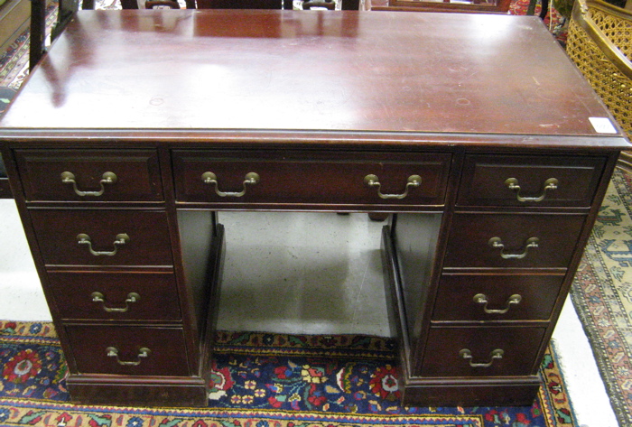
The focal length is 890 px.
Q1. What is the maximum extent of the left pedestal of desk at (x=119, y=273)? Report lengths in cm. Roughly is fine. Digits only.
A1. 62

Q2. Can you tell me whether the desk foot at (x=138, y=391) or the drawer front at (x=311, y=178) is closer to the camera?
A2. drawer front

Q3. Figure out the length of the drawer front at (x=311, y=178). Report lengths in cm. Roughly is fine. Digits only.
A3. 57

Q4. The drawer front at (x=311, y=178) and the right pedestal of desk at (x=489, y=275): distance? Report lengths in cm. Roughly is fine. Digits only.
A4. 49

